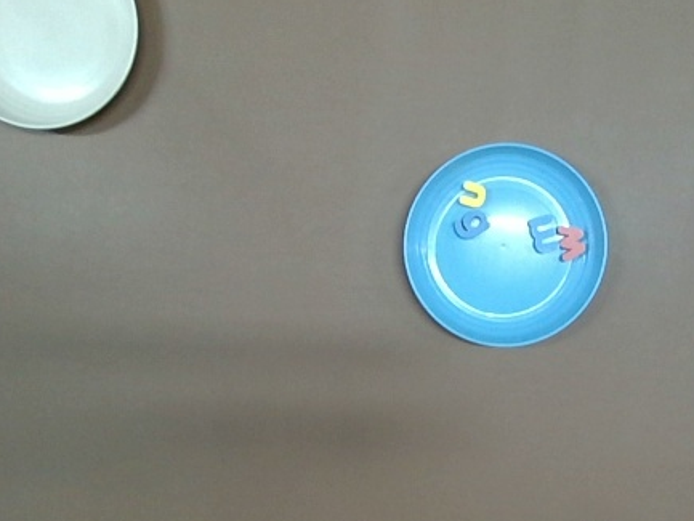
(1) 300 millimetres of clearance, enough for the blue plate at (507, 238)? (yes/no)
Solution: yes
